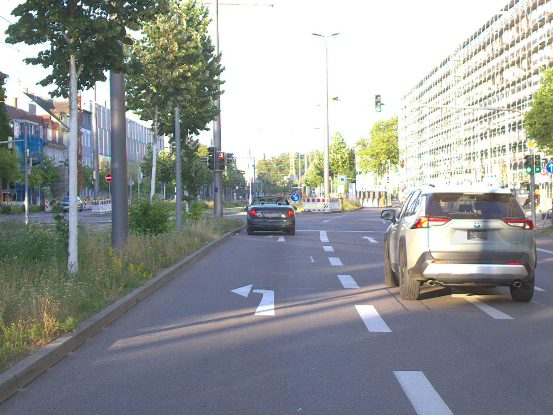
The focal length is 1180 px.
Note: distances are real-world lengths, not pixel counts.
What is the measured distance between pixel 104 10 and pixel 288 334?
26.5ft

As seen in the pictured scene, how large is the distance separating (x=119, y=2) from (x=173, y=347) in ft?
28.7

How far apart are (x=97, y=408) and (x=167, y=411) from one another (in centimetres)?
53

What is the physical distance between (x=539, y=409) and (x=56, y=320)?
489cm

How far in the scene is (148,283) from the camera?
17743 mm

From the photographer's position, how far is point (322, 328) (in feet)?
44.5

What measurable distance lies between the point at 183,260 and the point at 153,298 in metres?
6.42

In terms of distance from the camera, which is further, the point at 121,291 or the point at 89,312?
the point at 121,291

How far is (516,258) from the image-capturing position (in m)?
15.4

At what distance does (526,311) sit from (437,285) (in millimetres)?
1244

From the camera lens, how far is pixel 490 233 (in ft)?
50.5

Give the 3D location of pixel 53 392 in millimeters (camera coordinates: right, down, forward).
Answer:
(-1694, 1387, 8981)

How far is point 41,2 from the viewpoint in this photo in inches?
733

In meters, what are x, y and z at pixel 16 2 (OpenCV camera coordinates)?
(-4.09, -3.21, 18.67)

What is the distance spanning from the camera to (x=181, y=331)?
13067 mm

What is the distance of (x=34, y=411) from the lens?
8.23 meters

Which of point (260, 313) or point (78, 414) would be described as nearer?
point (78, 414)

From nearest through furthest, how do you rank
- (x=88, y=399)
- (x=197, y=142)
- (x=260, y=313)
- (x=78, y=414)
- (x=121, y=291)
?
(x=78, y=414), (x=88, y=399), (x=260, y=313), (x=121, y=291), (x=197, y=142)

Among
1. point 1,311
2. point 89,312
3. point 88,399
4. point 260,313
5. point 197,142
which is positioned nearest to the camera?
point 88,399

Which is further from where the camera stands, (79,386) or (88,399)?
(79,386)

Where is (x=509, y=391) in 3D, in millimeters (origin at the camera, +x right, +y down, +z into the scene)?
(1838, 1439, 9318)

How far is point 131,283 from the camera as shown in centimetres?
1721

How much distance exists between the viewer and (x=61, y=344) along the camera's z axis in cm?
1098
